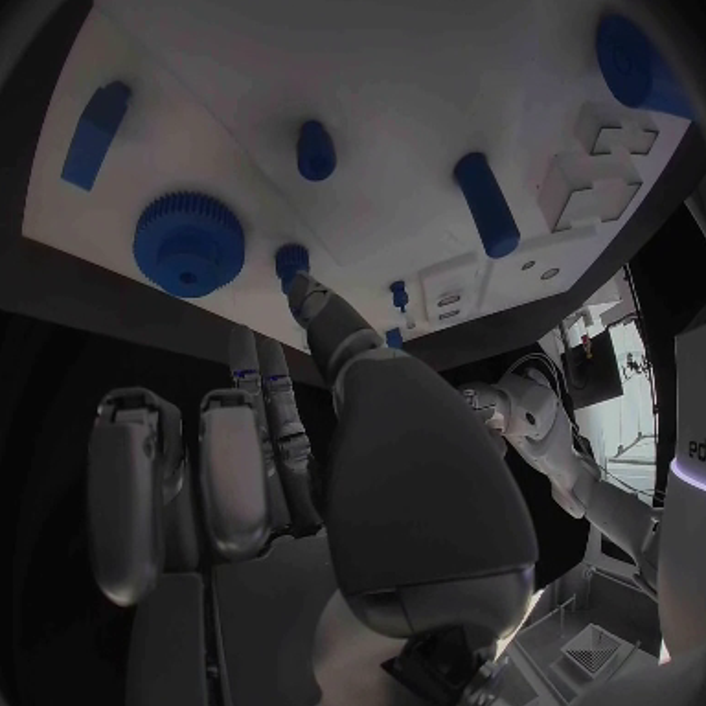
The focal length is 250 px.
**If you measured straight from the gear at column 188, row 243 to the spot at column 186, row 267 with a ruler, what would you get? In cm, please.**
1.1 centimetres.

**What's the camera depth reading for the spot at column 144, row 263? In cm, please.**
9.9 centimetres.

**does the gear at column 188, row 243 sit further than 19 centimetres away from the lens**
No.

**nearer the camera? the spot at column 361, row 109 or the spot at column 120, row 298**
The spot at column 361, row 109.

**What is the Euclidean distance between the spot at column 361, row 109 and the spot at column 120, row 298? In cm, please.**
18.5 centimetres.

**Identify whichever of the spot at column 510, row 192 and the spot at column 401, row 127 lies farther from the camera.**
The spot at column 510, row 192.

